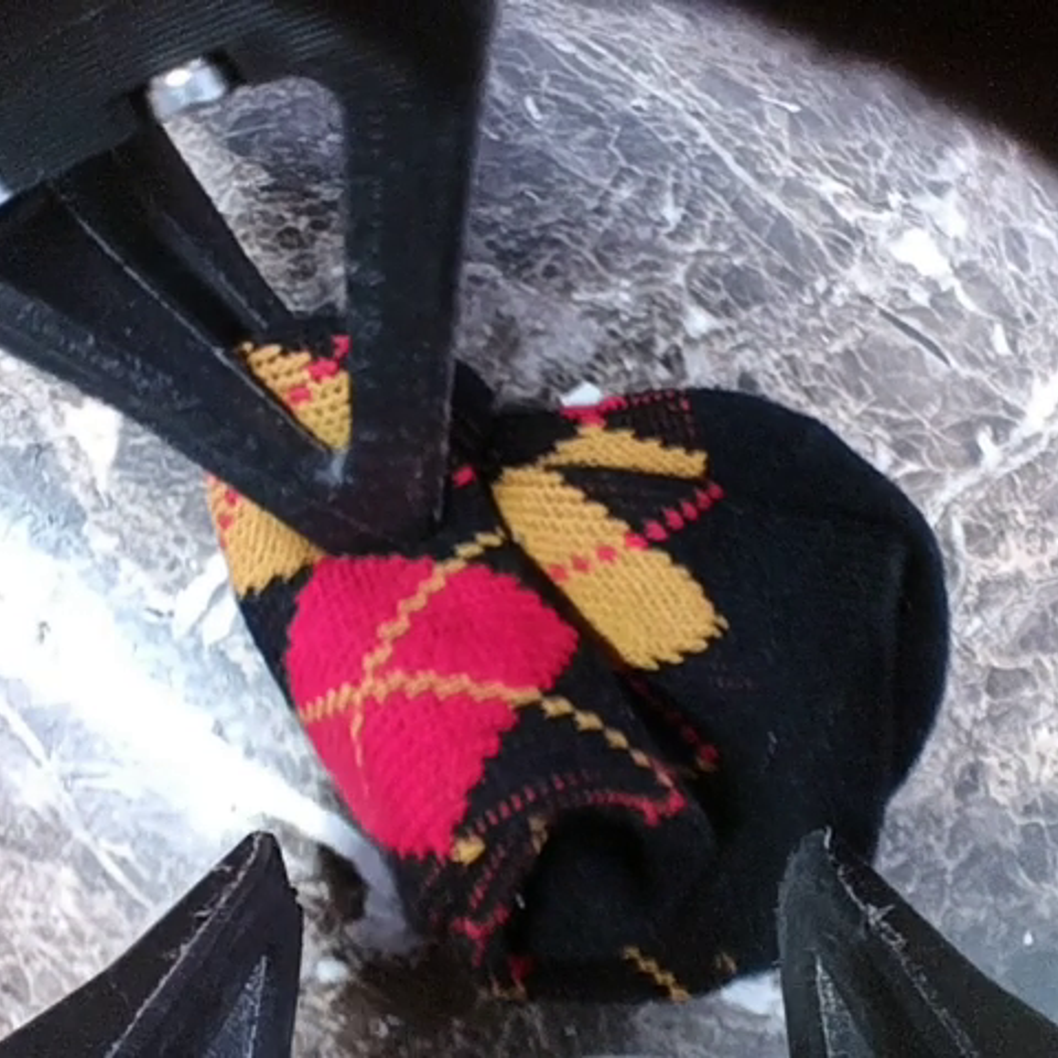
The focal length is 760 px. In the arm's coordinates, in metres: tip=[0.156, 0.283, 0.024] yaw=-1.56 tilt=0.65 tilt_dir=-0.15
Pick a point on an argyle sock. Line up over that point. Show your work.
Argyle sock: at (655, 660)
Where the gripper would land: (526, 884)
Offset right in the picture ≈ 0.014 m
Offset up in the picture ≈ 0.035 m
Picture right, in the arm's axes = (cos(yaw), sin(yaw)) = (cos(-1.56), sin(-1.56)) = (0.011, -1.000)
Picture up, in the arm's axes = (-sin(yaw), cos(yaw)) = (1.000, 0.011)
Move = offset right × picture right + offset up × picture up = 0.014 × (0.011, -1.000) + 0.035 × (1.000, 0.011) = (0.035, -0.014) m
Goal = tip + move = (0.156, 0.283) + (0.035, -0.014) = (0.191, 0.269) m
Length of the move = √(0.035² + (-0.014)²) = 0.038 m
Lined up already (within 0.02 m)? 0.038 ≥ 0.02, so no
